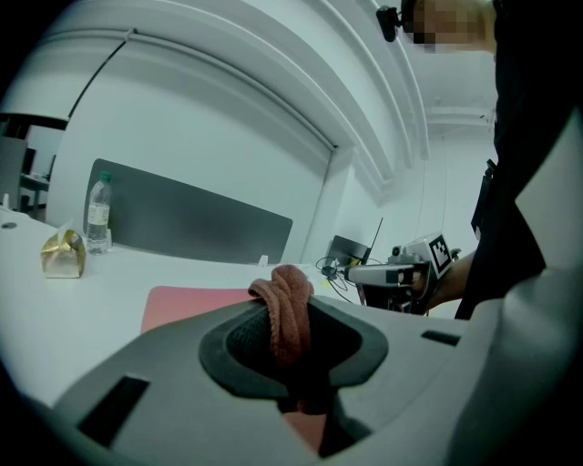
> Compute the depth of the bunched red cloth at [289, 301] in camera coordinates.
9.0 cm
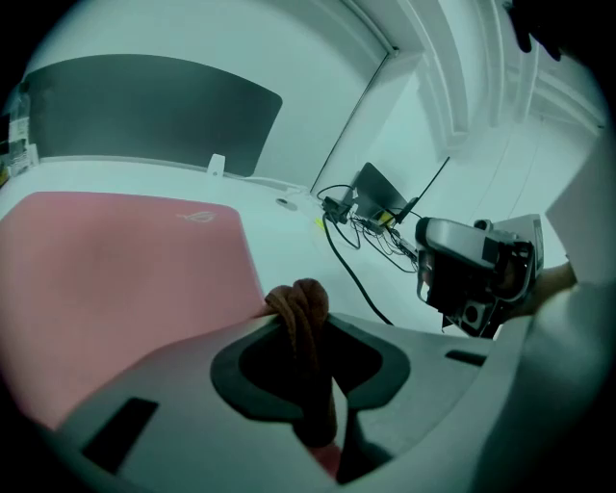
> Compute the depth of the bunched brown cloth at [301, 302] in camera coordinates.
9.5 cm
